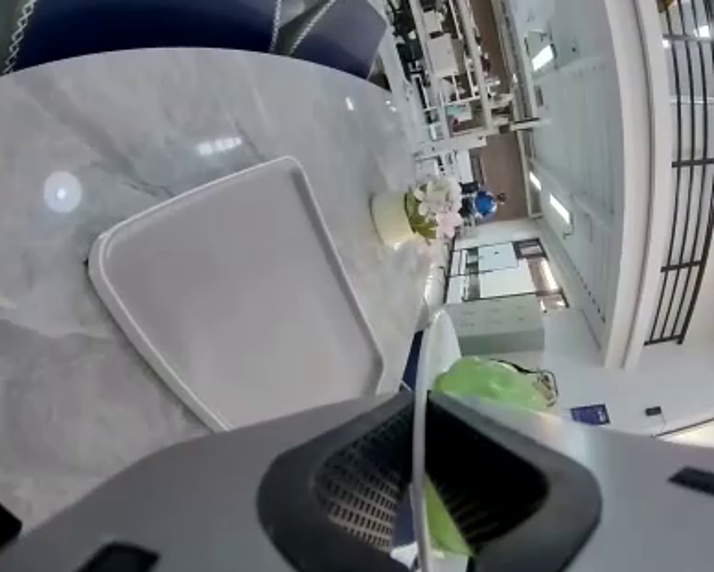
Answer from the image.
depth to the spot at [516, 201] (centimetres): 501
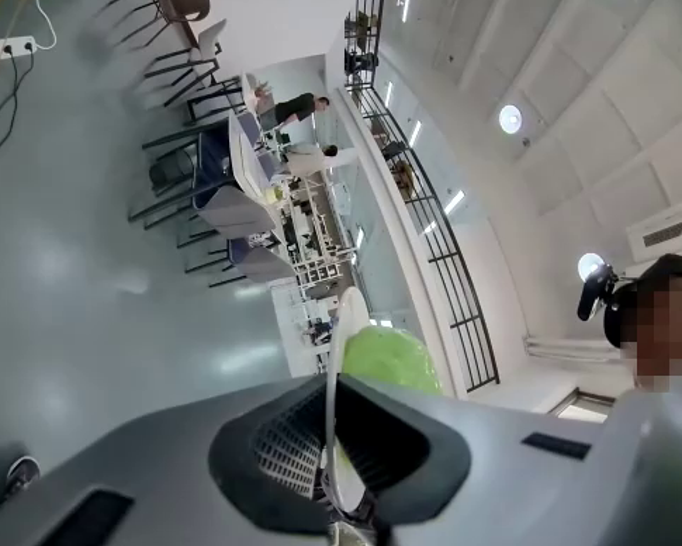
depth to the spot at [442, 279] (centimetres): 375
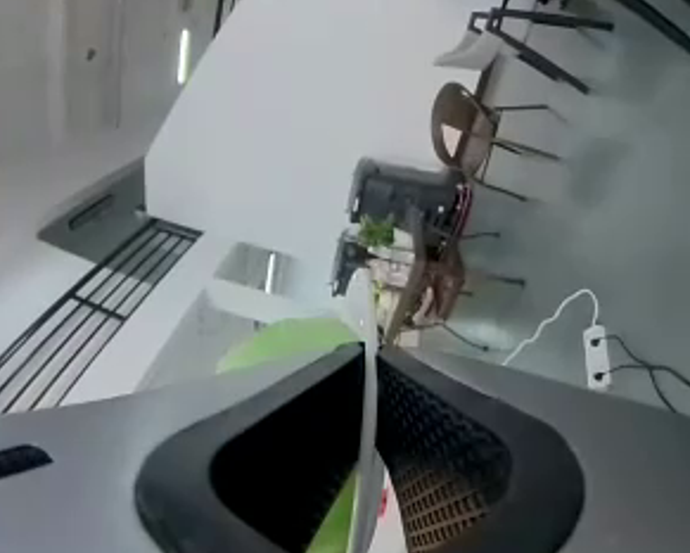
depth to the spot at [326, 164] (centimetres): 357
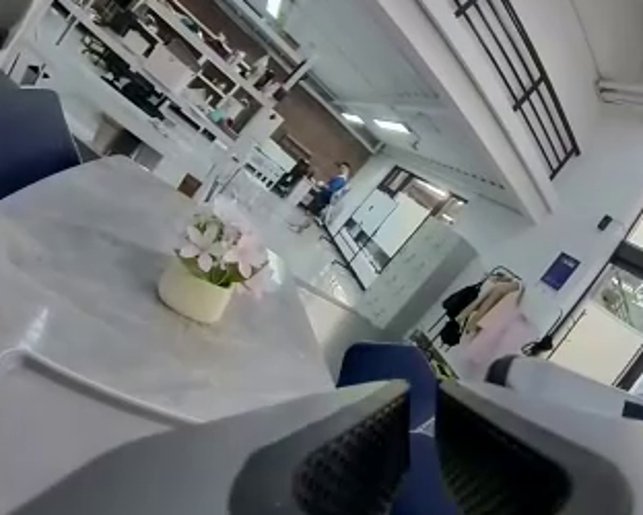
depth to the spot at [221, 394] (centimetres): 46
